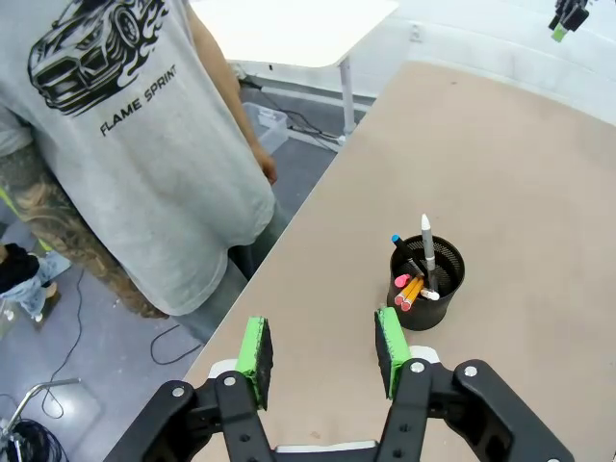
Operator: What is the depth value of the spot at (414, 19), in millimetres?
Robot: Its depth is about 1414 mm.
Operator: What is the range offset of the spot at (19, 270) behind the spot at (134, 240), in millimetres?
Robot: 557 mm behind.
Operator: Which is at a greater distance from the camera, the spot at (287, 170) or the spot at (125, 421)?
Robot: That would be the spot at (287, 170).
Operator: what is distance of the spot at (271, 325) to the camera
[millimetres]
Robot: Somewhere near 467 mm.
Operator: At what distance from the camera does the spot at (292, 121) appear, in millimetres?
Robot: It's roughly 2135 mm from the lens.
